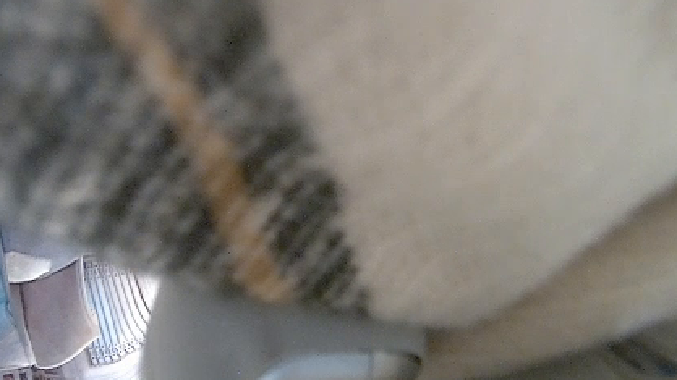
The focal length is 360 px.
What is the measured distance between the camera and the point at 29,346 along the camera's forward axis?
0.638m

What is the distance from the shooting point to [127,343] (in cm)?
59.6

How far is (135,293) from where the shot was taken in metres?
0.578

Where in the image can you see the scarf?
[337, 91]

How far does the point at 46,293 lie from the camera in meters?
0.607

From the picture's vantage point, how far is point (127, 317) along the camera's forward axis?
586 mm

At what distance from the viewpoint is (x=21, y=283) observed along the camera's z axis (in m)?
0.621

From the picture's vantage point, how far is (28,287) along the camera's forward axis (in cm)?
61.8

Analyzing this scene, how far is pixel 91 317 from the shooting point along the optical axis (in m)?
0.593
